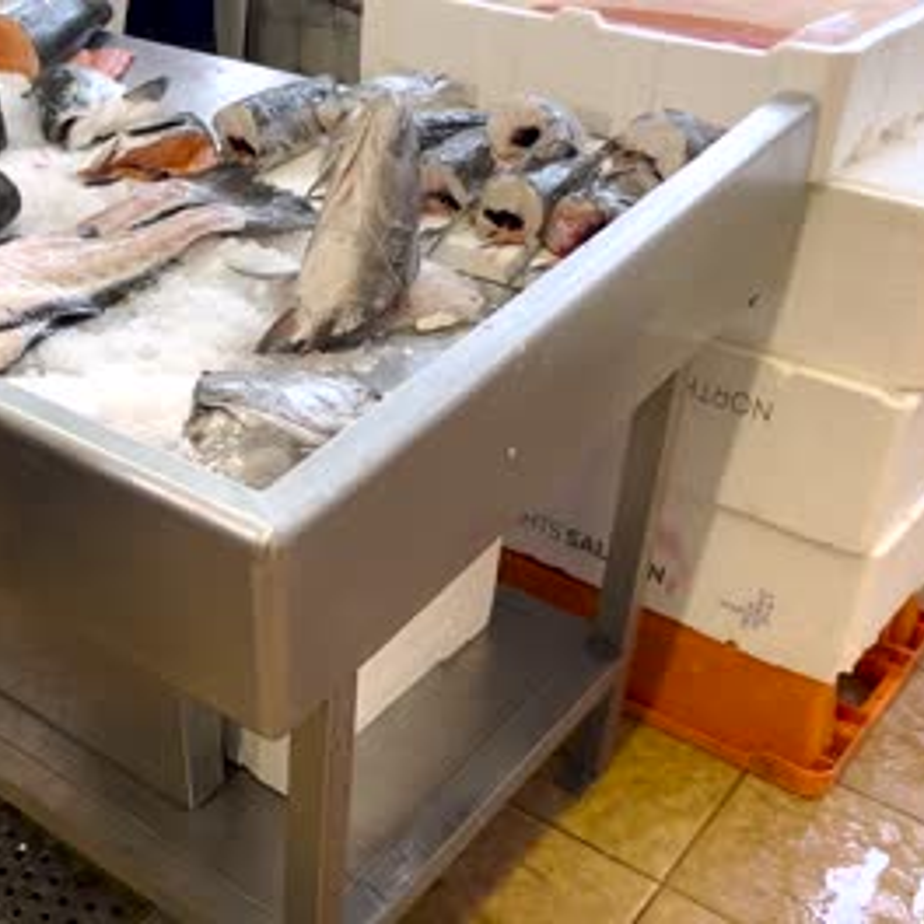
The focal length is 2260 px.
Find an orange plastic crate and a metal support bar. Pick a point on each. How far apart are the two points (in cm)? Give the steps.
Orange plastic crate: pixel (750, 687), depth ~ 334.7 cm
Metal support bar: pixel (624, 579), depth ~ 317.7 cm
Offset in the image plane ~ 27.9 cm
Depth offset = 334.7 - 317.7 = 17.0 cm
Straight-line distance = sqrt(offset in the image plane**2 + depth offset**2) = sqrt(27.9**2 + 17.0**2) = 32.7 cm
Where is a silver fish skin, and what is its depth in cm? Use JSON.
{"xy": [29, 278], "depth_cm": 269.4}
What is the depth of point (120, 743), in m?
2.979
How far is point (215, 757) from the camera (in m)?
2.927
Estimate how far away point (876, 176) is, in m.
2.923
